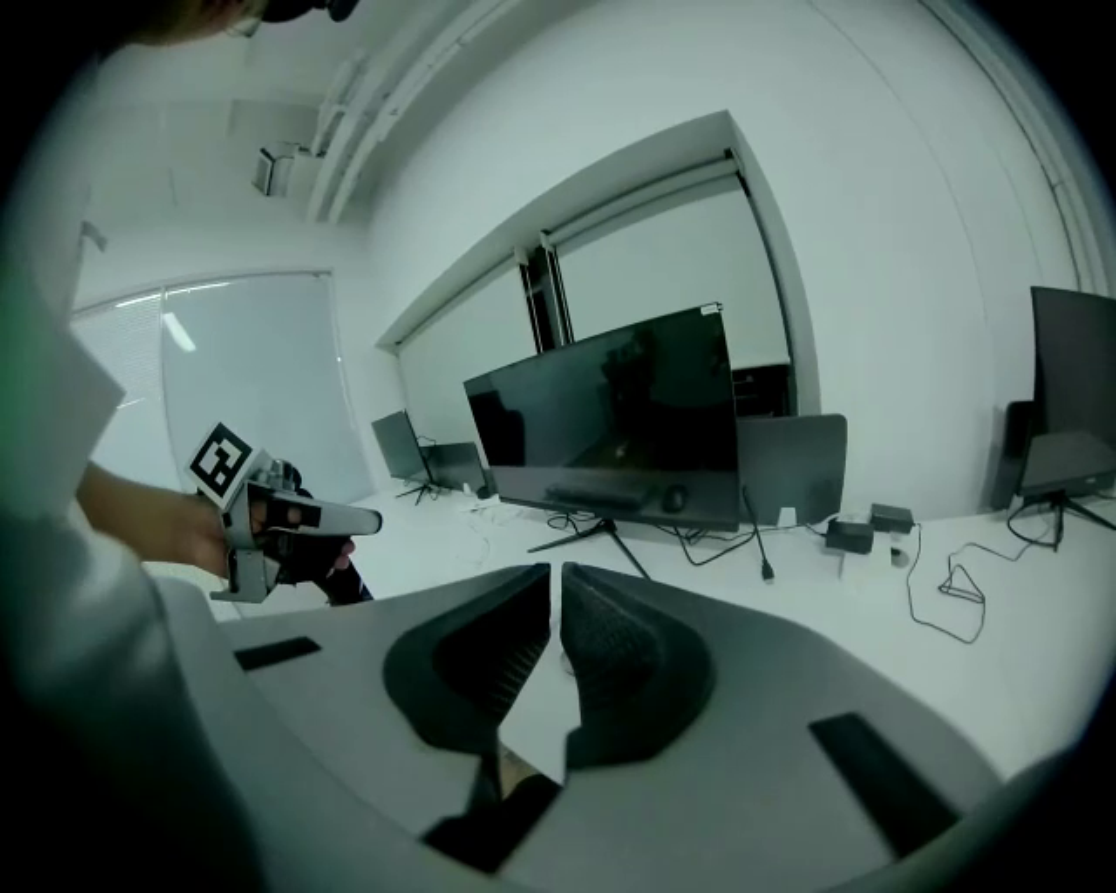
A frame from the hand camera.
(1) To pick up the monitor @ (618, 426), how wide is it across?
Solution: I'd put it at 13.8 inches.
(2) Tell me the distance from the viewpoint to the mouse @ (675, 494).
Solution: 17.1 inches or so.
(3) Along the viewing direction, how far away is the monitor @ (618, 426)?
Solution: It's 18.0 inches away.
